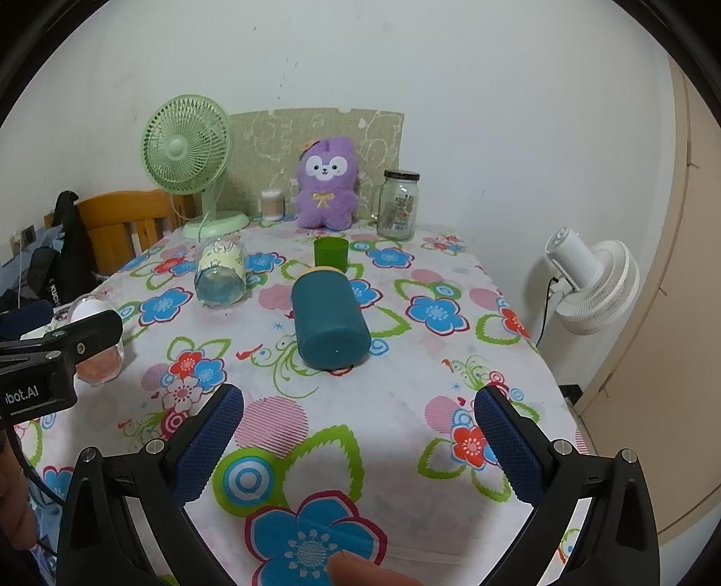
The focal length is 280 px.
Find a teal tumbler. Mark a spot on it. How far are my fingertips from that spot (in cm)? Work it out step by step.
Where the fingertips would meet: pixel (361, 384), depth ≈ 12.9 cm
Teal tumbler: pixel (329, 322), depth ≈ 23.0 cm
Ahead = object depth - fingertip depth = 23.0 - 12.9 = 10.1 cm
Right of the fingertips ≈ -2.5 cm
Down from the fingertips ≈ -2.5 cm
Distance = sqrt(ahead^2 + right^2 + down^2) = sqrt(10.1^2 + (-2.5)^2 + (-2.5)^2) = 10.7 cm
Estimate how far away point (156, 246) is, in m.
0.505
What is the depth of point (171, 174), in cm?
42.5
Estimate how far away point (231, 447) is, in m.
0.174
